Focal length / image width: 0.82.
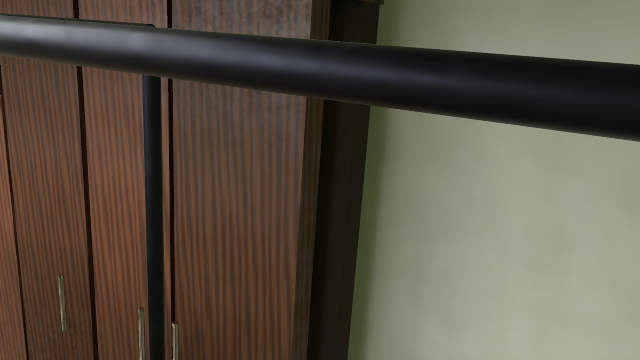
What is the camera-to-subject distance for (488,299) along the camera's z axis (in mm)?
1775

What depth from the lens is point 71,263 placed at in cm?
208.5

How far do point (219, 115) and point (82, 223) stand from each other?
2.702ft

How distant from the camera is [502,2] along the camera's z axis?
5.129 feet

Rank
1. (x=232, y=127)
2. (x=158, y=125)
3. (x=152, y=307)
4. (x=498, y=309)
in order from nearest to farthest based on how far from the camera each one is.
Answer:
(x=158, y=125)
(x=152, y=307)
(x=232, y=127)
(x=498, y=309)

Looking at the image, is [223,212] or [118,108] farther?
[118,108]

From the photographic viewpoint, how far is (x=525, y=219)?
1.661m

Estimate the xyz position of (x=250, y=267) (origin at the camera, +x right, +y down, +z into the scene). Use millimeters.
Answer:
(-215, 271, 1628)

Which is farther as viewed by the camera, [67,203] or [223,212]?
[67,203]

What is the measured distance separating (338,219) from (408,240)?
340 mm

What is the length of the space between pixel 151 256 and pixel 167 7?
2.581 feet

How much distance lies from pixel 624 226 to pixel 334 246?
85.8 centimetres

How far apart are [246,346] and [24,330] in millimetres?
1289

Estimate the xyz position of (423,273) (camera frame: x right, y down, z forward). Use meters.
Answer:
(0.368, 0.333, 1.873)

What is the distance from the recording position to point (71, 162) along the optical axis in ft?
6.406

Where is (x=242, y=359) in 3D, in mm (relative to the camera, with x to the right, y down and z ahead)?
(-255, 589, 1728)

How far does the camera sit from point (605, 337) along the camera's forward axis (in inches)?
63.68

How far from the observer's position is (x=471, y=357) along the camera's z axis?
1.850 meters

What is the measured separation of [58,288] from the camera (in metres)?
2.166

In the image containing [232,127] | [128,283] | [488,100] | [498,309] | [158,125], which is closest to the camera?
[488,100]

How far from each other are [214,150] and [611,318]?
1.309m

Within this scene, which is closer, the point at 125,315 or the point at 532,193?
the point at 532,193

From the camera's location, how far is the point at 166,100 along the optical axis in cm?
165.5
